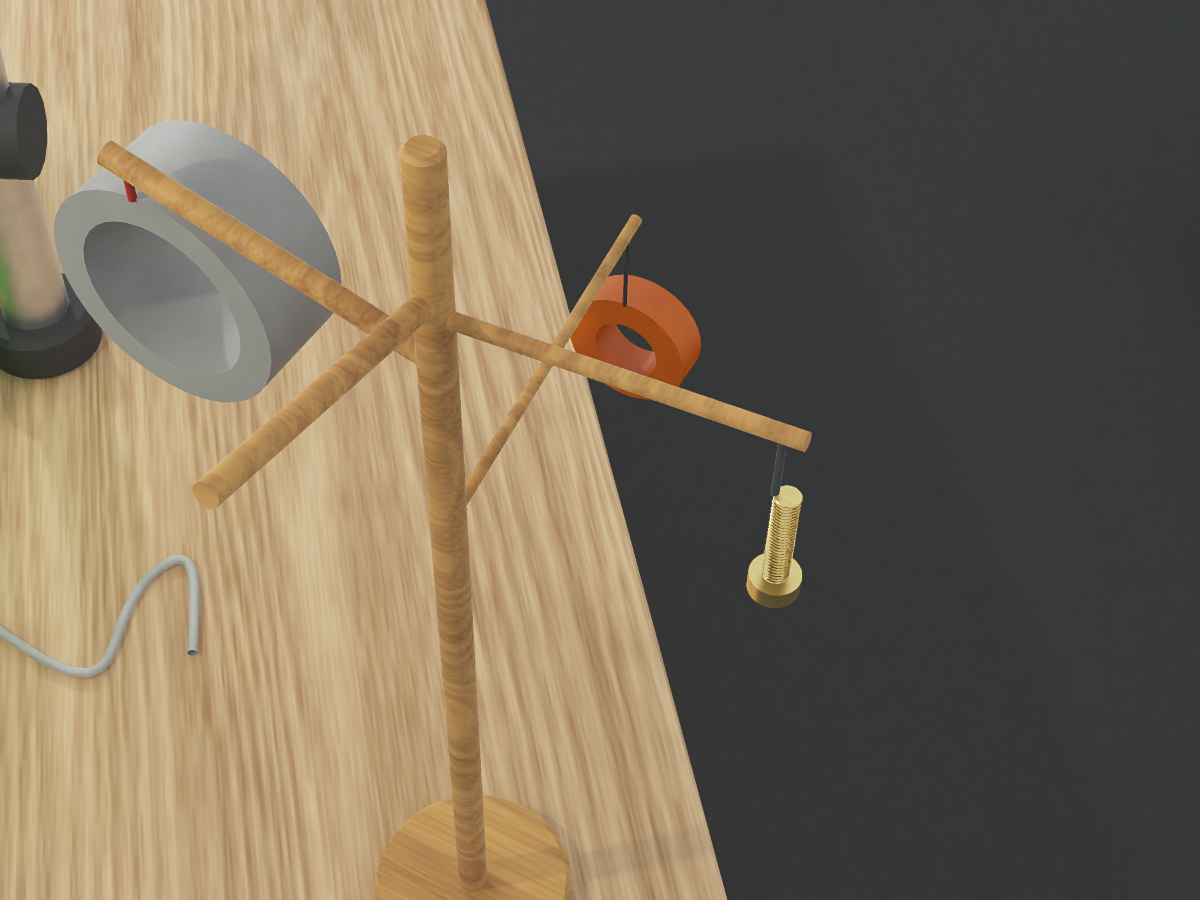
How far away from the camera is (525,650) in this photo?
1043 mm

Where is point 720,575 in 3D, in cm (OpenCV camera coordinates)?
(14.0, 14.6, 203.2)

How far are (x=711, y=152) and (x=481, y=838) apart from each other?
5.807 feet

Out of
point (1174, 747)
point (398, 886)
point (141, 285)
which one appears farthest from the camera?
point (1174, 747)

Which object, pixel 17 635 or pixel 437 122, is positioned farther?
pixel 437 122

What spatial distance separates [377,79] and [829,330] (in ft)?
3.382

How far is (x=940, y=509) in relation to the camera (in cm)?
210.4

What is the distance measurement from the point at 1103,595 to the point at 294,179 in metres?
1.143

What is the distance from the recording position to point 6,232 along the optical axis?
1.093m

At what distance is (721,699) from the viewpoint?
192.2cm

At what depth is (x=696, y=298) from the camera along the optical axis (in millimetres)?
2330

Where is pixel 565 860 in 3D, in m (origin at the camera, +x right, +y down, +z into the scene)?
(-0.019, 0.221, 0.940)

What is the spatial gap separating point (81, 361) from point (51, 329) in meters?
0.032

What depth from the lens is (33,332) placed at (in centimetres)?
115.6

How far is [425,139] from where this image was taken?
1.818 ft

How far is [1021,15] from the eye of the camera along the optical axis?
2763 mm

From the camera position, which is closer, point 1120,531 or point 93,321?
point 93,321
